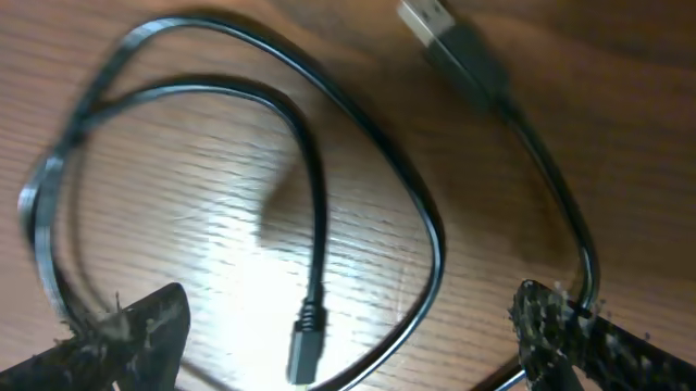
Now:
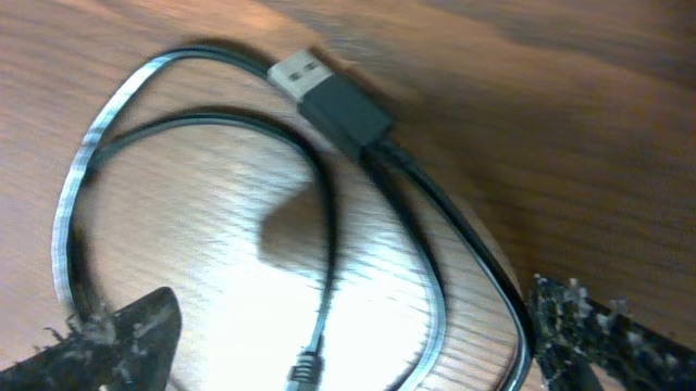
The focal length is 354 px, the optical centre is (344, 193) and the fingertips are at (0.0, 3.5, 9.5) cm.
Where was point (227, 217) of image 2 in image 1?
[224, 196]
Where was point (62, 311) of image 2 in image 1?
[55, 313]
